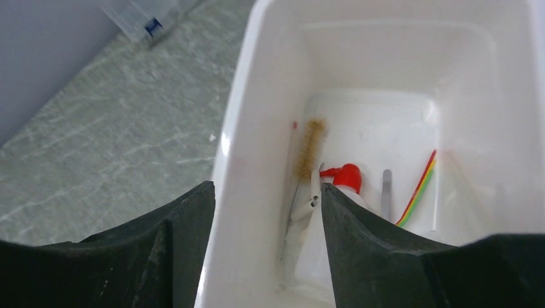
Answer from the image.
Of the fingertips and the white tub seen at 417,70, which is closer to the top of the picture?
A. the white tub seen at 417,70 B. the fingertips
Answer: A.
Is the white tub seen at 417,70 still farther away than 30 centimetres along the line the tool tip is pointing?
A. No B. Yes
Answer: A.
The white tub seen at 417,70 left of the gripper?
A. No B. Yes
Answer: A.
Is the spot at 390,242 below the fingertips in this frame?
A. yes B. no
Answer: A.
